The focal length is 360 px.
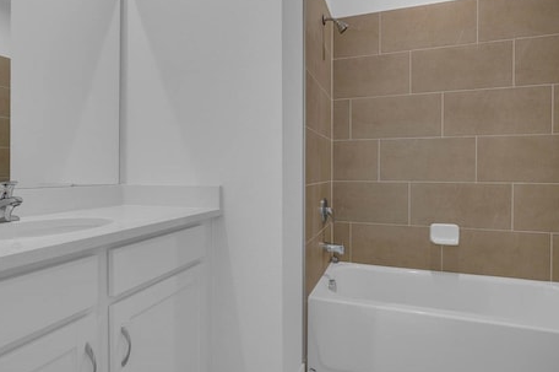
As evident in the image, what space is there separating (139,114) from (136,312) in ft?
3.11

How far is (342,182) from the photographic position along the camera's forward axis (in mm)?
2475

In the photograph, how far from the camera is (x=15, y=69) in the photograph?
1.30 meters

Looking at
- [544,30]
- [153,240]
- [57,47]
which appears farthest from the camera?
[544,30]

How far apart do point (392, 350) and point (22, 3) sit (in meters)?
2.16

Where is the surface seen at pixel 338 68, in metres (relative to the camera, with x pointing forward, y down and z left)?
(2.43, -0.82, -0.41)

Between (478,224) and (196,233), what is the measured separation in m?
1.74

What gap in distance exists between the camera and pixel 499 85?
2.11m

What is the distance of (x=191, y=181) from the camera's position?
1601 mm

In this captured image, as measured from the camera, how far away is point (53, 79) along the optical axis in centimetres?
146

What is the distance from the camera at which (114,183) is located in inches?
66.9

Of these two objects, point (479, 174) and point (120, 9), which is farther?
point (479, 174)

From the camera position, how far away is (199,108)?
1.57m

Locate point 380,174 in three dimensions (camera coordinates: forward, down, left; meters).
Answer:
(2.38, -0.08, -0.67)

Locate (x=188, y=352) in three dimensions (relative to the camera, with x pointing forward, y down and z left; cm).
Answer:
(142, 64, 35)

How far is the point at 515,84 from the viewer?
2.08 m

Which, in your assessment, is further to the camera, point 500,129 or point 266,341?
point 500,129

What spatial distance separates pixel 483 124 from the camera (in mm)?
2155

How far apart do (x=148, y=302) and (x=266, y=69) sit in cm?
97

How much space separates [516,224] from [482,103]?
75cm

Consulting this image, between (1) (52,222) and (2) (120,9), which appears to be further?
(2) (120,9)

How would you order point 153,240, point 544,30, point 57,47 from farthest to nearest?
point 544,30 > point 57,47 > point 153,240

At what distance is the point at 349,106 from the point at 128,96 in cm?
142
